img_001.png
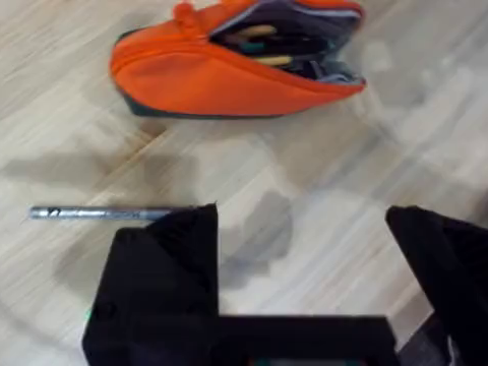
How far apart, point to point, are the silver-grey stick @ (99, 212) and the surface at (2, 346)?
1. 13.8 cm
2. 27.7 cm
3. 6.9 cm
1. 13.8 cm
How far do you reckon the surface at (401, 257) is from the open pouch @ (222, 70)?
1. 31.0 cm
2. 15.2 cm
1. 31.0 cm
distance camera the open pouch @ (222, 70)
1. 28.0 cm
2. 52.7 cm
1. 28.0 cm
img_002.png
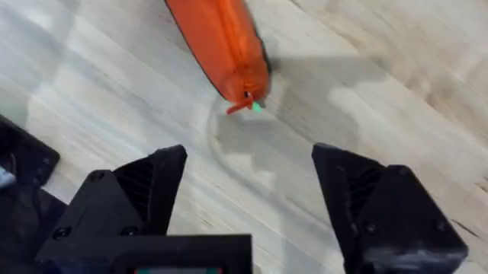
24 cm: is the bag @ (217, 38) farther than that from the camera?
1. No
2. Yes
2. Yes
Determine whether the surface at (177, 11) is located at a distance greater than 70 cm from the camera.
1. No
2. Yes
1. No
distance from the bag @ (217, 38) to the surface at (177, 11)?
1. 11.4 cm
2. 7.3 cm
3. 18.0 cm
2. 7.3 cm
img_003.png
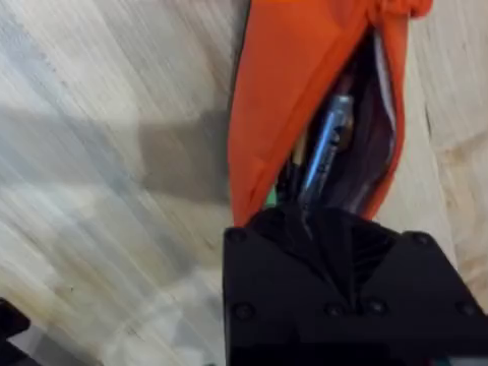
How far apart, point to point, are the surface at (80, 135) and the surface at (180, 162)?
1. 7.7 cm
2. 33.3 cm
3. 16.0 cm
1. 7.7 cm
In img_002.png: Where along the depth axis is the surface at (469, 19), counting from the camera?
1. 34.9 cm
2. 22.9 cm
1. 34.9 cm
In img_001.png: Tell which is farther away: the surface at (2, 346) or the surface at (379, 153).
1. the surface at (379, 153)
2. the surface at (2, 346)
1. the surface at (379, 153)
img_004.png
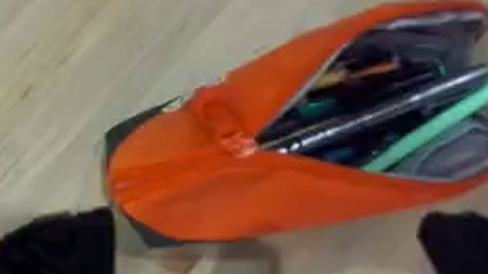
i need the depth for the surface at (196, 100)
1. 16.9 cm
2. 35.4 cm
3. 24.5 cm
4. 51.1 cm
2. 35.4 cm
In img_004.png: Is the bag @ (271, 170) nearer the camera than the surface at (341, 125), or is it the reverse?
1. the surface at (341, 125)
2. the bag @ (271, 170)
2. the bag @ (271, 170)
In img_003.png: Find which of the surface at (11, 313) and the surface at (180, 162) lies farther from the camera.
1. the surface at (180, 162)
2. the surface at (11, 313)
2. the surface at (11, 313)
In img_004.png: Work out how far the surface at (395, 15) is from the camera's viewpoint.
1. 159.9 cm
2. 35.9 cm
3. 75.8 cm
2. 35.9 cm
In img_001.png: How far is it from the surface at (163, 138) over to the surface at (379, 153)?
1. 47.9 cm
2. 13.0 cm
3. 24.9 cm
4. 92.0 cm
3. 24.9 cm
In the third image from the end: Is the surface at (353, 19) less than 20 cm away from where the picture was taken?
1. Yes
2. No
2. No
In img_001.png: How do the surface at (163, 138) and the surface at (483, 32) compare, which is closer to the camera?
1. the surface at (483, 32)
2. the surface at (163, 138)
2. the surface at (163, 138)
